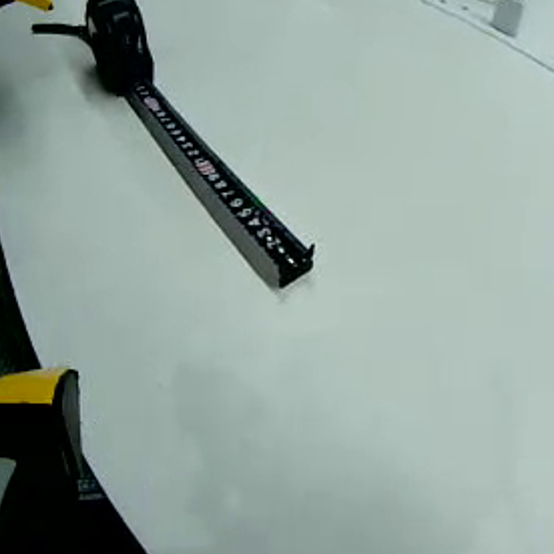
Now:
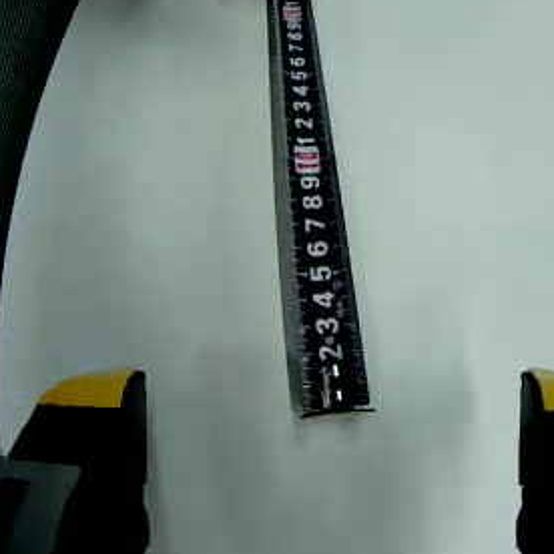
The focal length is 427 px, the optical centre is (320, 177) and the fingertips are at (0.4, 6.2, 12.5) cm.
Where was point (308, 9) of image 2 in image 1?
[160, 97]
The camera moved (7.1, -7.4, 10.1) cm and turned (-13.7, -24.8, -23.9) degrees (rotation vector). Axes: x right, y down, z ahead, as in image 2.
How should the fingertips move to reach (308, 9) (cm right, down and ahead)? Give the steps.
Match in image 1: (160, 97)
Lens distortion: too large to triangulate
Depth by eye ≈ 22.8 cm
Right of the camera ≈ -0.7 cm
Down from the camera ≈ -9.5 cm
From the fingertips = (right, down, depth) − fingertips = (-0.7, -9.5, 22.8) − (0.4, 6.2, 12.5) = (-1.1, -15.7, 10.3) cm
Between the fingers? no
